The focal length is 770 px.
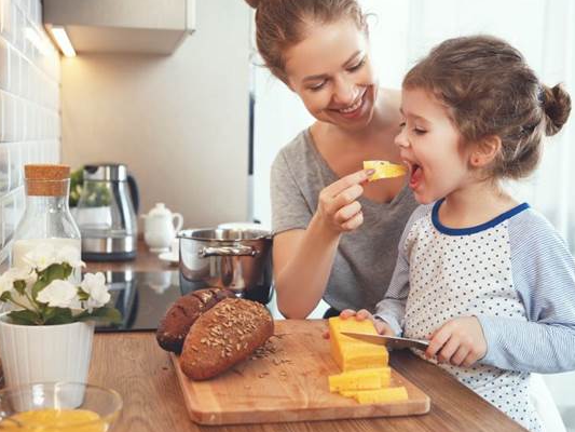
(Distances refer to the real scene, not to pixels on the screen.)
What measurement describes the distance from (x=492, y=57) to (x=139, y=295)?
909 millimetres

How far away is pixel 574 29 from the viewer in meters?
3.31

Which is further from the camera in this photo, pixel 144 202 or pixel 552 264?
pixel 144 202

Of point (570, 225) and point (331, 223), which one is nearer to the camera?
point (331, 223)

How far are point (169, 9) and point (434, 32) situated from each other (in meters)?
1.46

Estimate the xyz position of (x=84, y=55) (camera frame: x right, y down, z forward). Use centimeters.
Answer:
(-70, -55, 266)

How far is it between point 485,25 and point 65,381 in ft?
8.93

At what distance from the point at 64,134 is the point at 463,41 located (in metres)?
1.65

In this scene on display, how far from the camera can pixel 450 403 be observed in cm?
104

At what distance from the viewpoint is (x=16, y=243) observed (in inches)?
44.7

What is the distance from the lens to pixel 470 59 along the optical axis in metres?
1.40

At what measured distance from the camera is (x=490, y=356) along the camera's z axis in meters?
1.19

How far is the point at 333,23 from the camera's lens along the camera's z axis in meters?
1.57

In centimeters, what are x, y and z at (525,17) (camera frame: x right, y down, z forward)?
(102, -85, 326)

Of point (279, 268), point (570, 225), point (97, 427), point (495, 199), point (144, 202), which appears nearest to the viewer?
point (97, 427)

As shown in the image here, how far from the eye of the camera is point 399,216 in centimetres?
175

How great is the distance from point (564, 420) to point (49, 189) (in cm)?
302

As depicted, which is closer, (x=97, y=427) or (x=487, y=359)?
(x=97, y=427)

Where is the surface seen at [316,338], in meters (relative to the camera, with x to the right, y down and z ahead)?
(0.05, 0.21, 1.30)

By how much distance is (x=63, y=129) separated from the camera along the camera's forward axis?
2.67m

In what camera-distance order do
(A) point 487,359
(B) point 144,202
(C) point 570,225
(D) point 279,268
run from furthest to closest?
(C) point 570,225
(B) point 144,202
(D) point 279,268
(A) point 487,359

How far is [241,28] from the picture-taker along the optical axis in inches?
109

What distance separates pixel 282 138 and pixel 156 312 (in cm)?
176
